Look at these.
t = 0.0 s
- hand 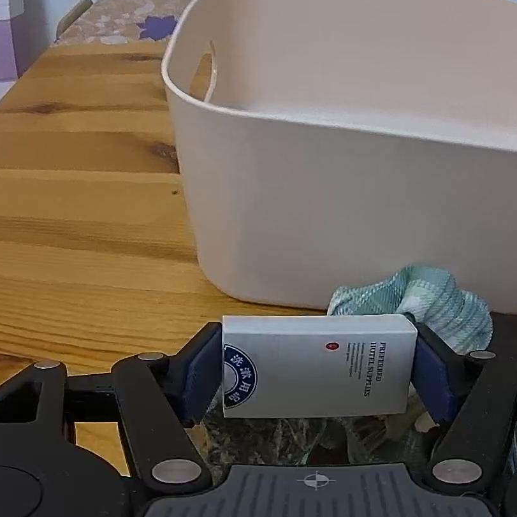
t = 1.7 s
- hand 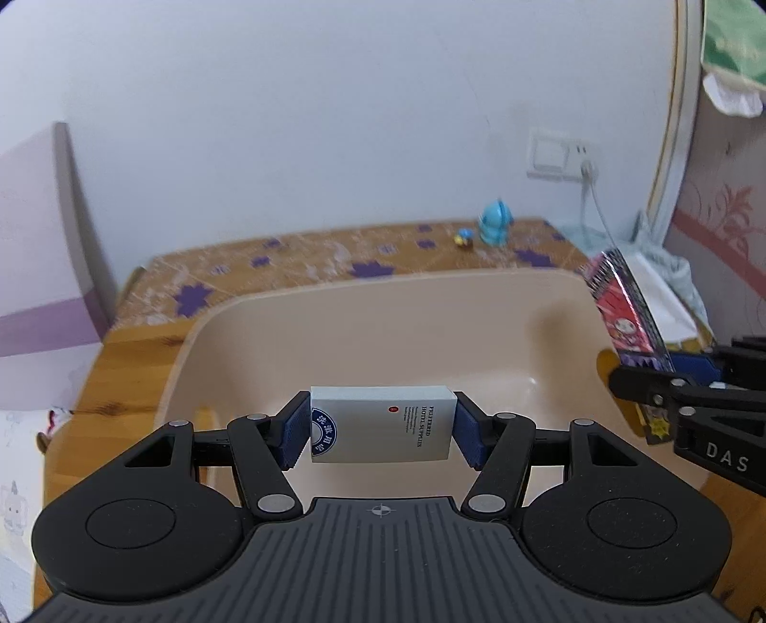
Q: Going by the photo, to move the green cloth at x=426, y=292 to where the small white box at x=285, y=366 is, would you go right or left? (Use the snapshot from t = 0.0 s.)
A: Left.
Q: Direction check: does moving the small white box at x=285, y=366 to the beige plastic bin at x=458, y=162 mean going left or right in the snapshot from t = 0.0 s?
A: Right.
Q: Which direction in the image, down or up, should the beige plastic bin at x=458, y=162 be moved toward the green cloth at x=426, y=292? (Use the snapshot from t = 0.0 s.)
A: Down.
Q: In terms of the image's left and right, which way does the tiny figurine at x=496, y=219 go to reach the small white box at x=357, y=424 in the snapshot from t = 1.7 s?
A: Left.
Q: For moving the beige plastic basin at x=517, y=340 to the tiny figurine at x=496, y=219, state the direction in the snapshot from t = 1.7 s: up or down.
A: Up.
